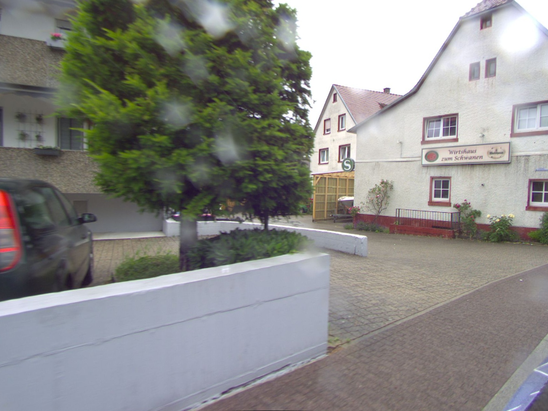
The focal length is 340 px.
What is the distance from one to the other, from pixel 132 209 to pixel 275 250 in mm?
5974

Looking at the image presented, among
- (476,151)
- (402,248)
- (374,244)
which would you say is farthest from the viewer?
(476,151)

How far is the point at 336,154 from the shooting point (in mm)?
29789

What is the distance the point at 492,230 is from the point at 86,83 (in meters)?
15.4

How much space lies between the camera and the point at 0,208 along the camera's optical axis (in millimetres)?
2188

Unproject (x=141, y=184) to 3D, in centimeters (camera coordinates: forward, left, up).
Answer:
(266, 104, 16)

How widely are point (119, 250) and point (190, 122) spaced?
252 inches

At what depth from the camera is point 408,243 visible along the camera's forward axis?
1265 centimetres

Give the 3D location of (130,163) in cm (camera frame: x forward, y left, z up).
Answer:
(252, 107, 30)

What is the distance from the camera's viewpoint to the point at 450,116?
1566cm

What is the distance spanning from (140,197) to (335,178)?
2181 cm

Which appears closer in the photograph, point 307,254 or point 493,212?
point 307,254

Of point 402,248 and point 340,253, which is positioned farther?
point 402,248

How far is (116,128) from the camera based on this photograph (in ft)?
9.12

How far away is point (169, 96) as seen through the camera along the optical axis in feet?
8.95

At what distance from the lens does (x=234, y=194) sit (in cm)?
311

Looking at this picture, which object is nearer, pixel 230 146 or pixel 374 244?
pixel 230 146

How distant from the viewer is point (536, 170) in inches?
512

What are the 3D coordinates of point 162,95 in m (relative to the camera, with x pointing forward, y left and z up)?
(2.54, 0.84, 0.80)

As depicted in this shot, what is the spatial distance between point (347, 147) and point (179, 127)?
88.5 ft

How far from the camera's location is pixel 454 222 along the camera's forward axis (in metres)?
15.2

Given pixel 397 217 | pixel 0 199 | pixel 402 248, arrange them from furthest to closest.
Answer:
1. pixel 397 217
2. pixel 402 248
3. pixel 0 199

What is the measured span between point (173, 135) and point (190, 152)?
0.19 m
